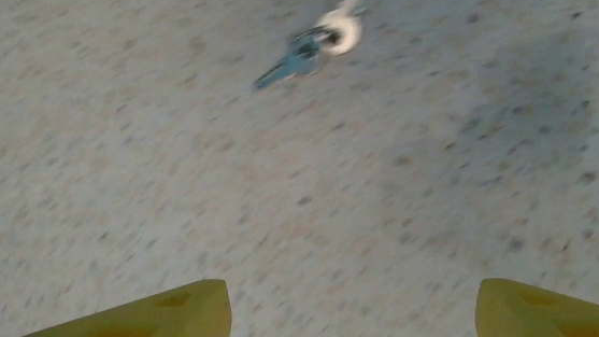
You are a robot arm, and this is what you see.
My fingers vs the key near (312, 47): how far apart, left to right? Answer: Left by 1.3 cm.
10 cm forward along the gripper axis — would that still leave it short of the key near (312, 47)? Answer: No.
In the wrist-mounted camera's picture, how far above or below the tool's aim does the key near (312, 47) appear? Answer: Up by 3.8 cm.
